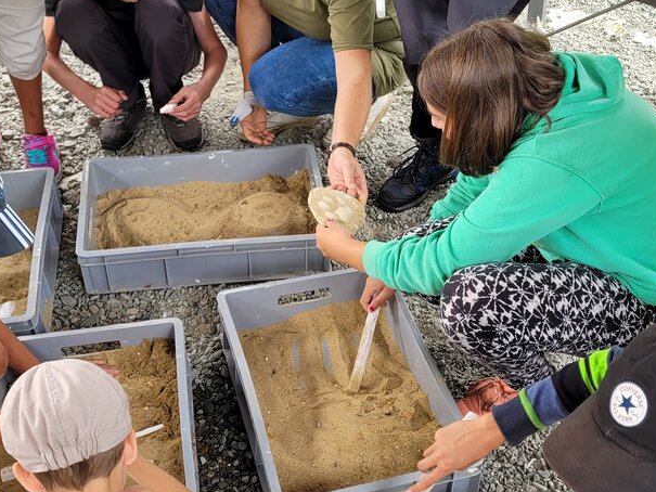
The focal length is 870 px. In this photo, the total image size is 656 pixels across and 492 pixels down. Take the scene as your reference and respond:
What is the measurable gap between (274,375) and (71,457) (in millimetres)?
1118

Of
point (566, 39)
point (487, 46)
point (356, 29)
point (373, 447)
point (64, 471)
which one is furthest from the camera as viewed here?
point (566, 39)

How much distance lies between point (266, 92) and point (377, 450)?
1401 mm

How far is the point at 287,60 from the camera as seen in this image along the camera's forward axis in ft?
9.77

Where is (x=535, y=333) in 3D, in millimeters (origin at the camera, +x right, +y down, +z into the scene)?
(494, 210, 2070)

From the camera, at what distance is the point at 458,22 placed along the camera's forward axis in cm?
260

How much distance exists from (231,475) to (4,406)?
0.98 m

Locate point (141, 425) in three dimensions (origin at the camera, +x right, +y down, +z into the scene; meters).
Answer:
(-0.48, 0.46, 2.21)

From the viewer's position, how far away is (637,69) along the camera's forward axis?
3.71m

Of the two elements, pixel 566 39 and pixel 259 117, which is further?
pixel 566 39

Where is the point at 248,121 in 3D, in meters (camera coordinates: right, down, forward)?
(-0.28, -0.44, 3.14)

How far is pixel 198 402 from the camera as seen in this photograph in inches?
93.6

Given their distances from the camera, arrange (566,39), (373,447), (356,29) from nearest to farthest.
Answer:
1. (373,447)
2. (356,29)
3. (566,39)

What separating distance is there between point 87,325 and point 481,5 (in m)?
1.49

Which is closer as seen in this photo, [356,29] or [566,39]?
[356,29]

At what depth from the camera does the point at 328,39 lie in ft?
9.89

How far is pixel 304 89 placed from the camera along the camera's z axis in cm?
298

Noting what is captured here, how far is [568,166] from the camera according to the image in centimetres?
180

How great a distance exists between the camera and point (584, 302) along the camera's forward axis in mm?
2026

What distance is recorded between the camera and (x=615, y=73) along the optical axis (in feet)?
6.17

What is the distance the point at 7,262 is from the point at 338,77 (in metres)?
1.17

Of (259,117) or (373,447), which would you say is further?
(259,117)

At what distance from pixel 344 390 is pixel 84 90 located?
1.54 metres
